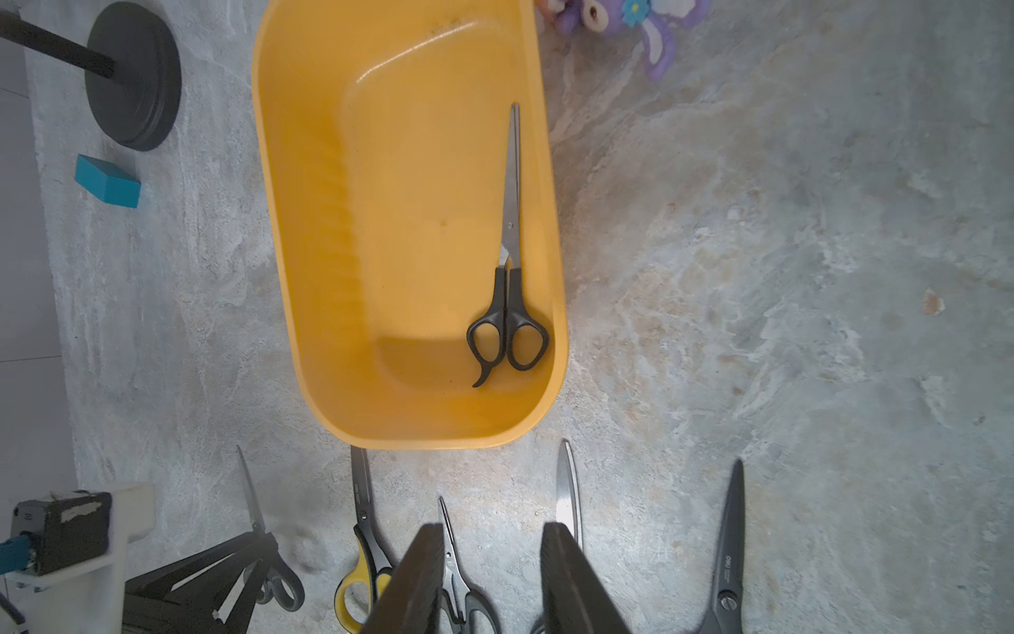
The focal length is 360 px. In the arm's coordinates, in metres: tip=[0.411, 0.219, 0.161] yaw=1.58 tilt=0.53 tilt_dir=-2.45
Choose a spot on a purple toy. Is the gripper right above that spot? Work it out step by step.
Purple toy: at (631, 21)
Where the gripper would land: (572, 403)
Offset right in the image ≈ 0.032 m
Offset up in the image ≈ 0.194 m
Image right, in the arm's axes = (cos(yaw), sin(yaw)) = (cos(1.58), sin(1.58)) = (-0.009, 1.000)
Image up, in the arm's axes = (-sin(yaw), cos(yaw)) = (-1.000, -0.009)
Move = offset right × image right + offset up × image up = 0.032 × (-0.009, 1.000) + 0.194 × (-1.000, -0.009) = (-0.194, 0.030) m
New position = tip + move = (0.411, 0.219) + (-0.194, 0.030) = (0.217, 0.249) m
Length of the move = √((-0.194)² + 0.030²) = 0.196 m
Lined up (within 0.02 m)? 0.196 ≥ 0.02, so no
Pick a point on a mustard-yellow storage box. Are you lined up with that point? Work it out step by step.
Mustard-yellow storage box: at (308, 219)
Where the gripper would land: (572, 403)
Offset right in the image ≈ -0.164 m
Offset up in the image ≈ 0.112 m
Image right, in the arm's axes = (cos(yaw), sin(yaw)) = (cos(1.58), sin(1.58)) = (-0.009, 1.000)
Image up, in the arm's axes = (-sin(yaw), cos(yaw)) = (-1.000, -0.009)
Move = offset right × image right + offset up × image up = -0.164 × (-0.009, 1.000) + 0.112 × (-1.000, -0.009) = (-0.111, -0.165) m
New position = tip + move = (0.411, 0.219) + (-0.111, -0.165) = (0.300, 0.054) m
Length of the move = √((-0.111)² + (-0.165)²) = 0.199 m
Lined up (within 0.02 m)? 0.199 ≥ 0.02, so no
